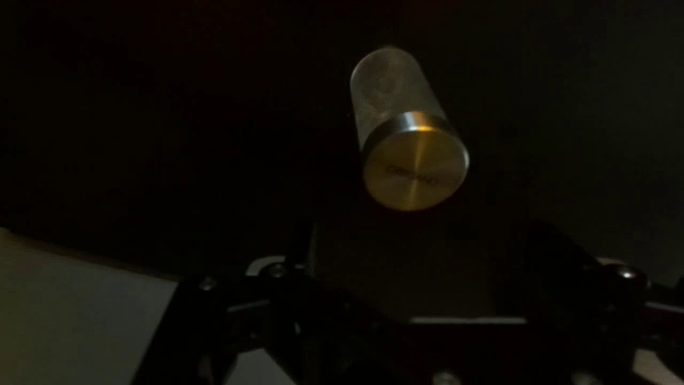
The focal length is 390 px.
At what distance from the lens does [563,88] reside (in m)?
0.219

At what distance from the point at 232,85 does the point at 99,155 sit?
0.327 ft

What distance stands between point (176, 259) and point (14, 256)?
11.0 centimetres

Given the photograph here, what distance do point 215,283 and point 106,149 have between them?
7.06 inches

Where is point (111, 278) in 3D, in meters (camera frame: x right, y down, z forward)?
(-0.176, 0.064, 0.296)

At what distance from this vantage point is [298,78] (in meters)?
0.216

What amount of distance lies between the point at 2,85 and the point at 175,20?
107mm

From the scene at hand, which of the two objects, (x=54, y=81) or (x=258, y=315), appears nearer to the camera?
(x=258, y=315)

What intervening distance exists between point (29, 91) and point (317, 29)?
165 millimetres

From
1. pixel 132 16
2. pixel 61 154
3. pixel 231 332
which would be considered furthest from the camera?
pixel 61 154

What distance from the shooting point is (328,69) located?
8.38 inches

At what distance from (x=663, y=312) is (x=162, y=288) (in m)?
0.305

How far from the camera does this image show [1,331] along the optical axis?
26.4cm

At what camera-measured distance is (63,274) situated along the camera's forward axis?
28.7cm

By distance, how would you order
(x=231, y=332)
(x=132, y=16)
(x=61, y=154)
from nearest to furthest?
(x=231, y=332)
(x=132, y=16)
(x=61, y=154)

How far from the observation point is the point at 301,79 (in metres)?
0.216

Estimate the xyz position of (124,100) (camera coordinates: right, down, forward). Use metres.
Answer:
(-0.125, -0.053, 0.222)

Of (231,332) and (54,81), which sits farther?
(54,81)

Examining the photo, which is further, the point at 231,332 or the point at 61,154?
the point at 61,154

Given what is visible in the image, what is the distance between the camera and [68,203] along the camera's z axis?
0.264 m

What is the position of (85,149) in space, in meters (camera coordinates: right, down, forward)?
(-0.159, -0.027, 0.240)

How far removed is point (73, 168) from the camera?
0.813 feet

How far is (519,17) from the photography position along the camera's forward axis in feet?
0.648
